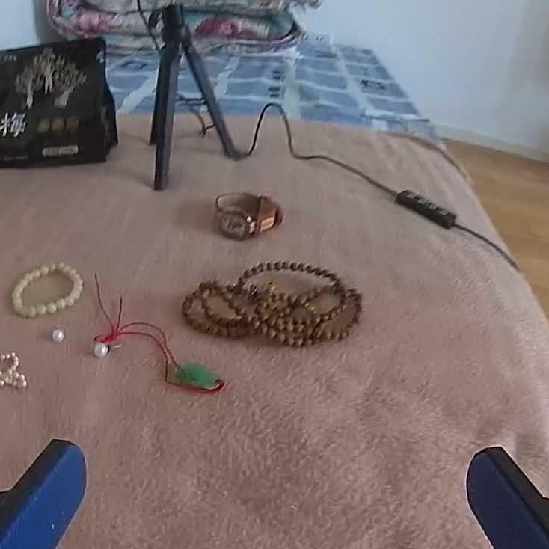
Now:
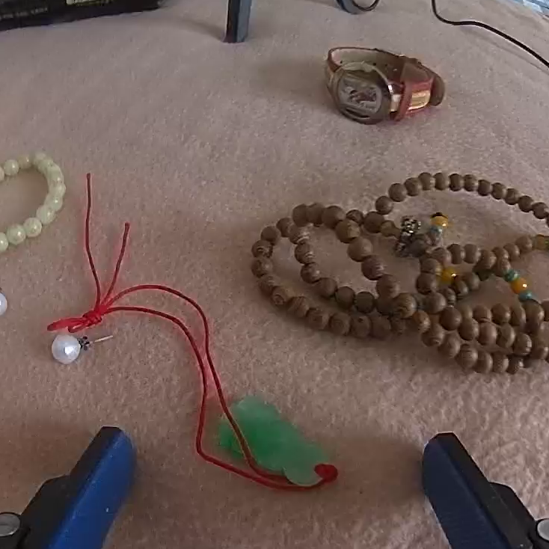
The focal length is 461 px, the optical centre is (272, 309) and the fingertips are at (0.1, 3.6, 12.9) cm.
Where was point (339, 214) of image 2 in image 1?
[220, 286]
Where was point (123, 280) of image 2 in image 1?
[123, 321]
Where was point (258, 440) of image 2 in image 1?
[191, 375]
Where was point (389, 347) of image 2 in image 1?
[246, 339]
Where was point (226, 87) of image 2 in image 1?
[159, 224]
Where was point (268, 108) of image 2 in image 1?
[184, 236]
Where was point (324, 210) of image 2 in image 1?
[212, 284]
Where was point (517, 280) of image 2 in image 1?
[308, 306]
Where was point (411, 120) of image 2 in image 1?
[263, 234]
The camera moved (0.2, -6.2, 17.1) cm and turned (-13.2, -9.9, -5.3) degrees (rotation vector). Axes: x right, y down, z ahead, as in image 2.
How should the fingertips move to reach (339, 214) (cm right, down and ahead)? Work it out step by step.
Match in image 1: (220, 286)
Lens distortion: small
Without the rotation = (220, 286) rotated by (13.2, 9.9, 5.3) degrees = (307, 175)
Parallax in y = 175 − 214 = -39 px
Pixels from centre = 175 − 309 = -134 px
Depth = (focal length × move down − pixels from centre × move ahead) / parallax = (461 × (-6.2) − (-134) × 17.1) / (-39) = (-2858.2 − (-2291.4)) / (-39) = -566.8 / (-39) = 14.5 cm
Right of the camera = (x − centre x) × depth / focal length = (339 − 272) × 14.5 / 461 = 2.1 cm
Down from the camera = (y − centre y) × depth / focal length = (214 − 309) × 14.5 / 461 = -3.0 cm
Offset = (right, down, depth) − fingertips = (2.1, -3.0, 14.5) − (0.1, 3.6, 12.9) = (2.0, -6.6, 1.6) cm
Between the fingers? no
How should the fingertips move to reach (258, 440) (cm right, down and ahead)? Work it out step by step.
Match in image 1: (191, 375)
Lens distortion: small
Without the rotation = (191, 375) rotated by (13.2, 9.9, 5.3) degrees = (271, 264)
Parallax in y = 264 − 440 = -176 px
Pixels from centre = 264 − 309 = -45 px
Depth = (focal length × move down − pixels from centre × move ahead) / parallax = (461 × (-6.2) − (-45) × 17.1) / (-176) = (-2858.2 − (-769.5)) / (-176) = -2088.7 / (-176) = 11.9 cm
Right of the camera = (x − centre x) × depth / focal length = (258 − 272) × 11.9 / 461 = -0.4 cm
Down from the camera = (y − centre y) × depth / focal length = (440 − 309) × 11.9 / 461 = 3.4 cm
Offset = (right, down, depth) − fingertips = (-0.4, 3.4, 11.9) − (0.1, 3.6, 12.9) = (-0.5, -0.2, -1.0) cm
Between the fingers? yes
